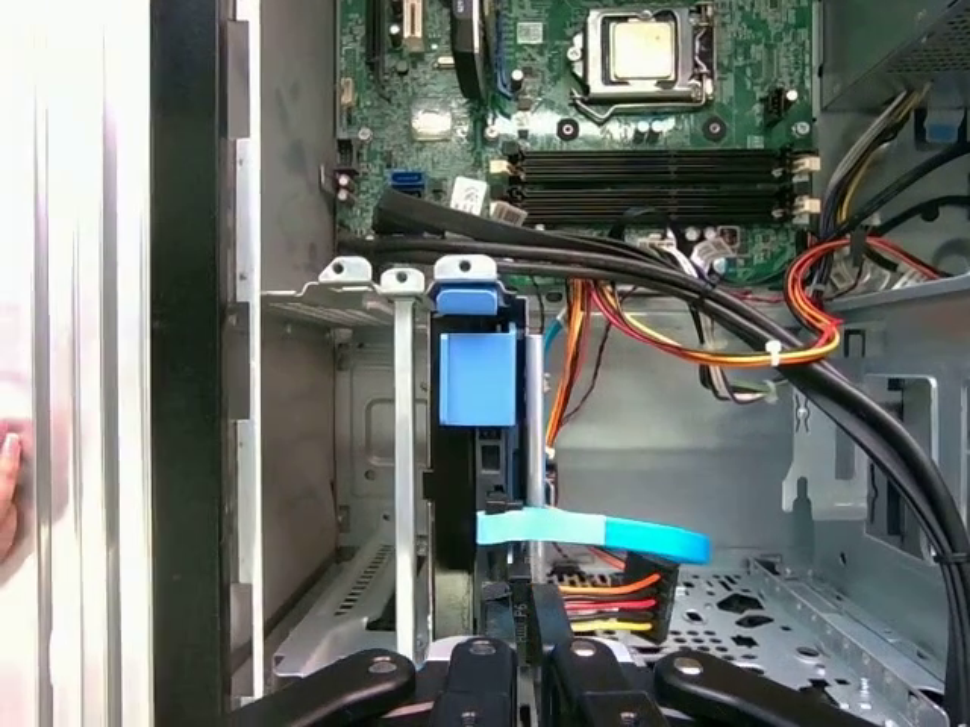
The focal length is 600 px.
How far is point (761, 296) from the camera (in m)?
0.31
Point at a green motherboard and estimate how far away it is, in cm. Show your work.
Position in the image: (405, 112)
Edges: (340, 116), (811, 116)
Apparent size = 811 - 340 = 471 px
Actual size ≈ 24.2 cm
Depth = focal length × actual size / apparent size = 600 × 24.2 / 471 = 30.8 cm
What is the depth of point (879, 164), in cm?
30.7
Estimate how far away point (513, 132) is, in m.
0.31
